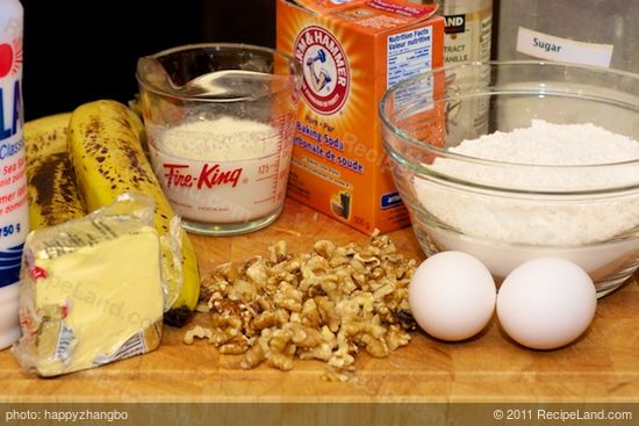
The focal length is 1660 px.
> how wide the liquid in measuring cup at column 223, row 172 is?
8 centimeters or so.
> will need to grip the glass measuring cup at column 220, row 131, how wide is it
Just about 9 centimeters.
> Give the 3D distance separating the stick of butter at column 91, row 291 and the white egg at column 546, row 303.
Around 24 centimeters.
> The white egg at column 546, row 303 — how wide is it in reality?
Probably around 5 centimeters.
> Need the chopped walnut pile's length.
12 centimeters end to end.
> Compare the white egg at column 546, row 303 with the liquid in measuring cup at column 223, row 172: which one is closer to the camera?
The white egg is closest.
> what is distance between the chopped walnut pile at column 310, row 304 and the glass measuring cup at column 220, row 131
Around 15 centimeters, point to point.
